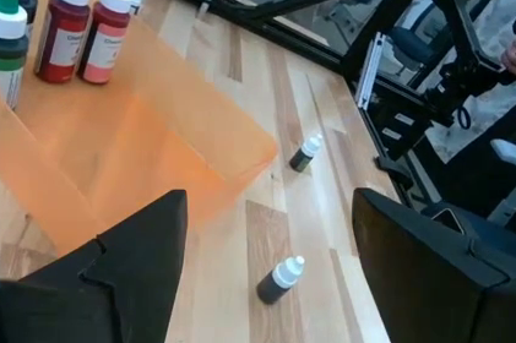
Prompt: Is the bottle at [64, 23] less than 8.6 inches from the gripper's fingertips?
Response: no

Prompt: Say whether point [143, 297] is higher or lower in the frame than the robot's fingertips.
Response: lower

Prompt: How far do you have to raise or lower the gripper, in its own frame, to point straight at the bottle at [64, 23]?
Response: 1.3 inches up

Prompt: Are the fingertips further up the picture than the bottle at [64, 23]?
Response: no

